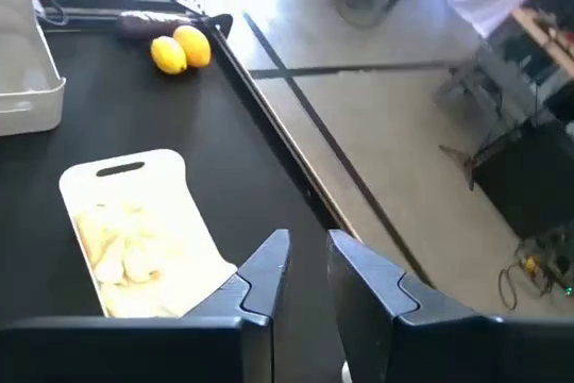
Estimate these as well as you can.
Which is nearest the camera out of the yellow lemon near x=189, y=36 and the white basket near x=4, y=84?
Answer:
white basket
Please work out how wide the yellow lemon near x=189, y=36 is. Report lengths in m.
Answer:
0.049
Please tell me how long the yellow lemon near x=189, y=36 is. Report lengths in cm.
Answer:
7.7
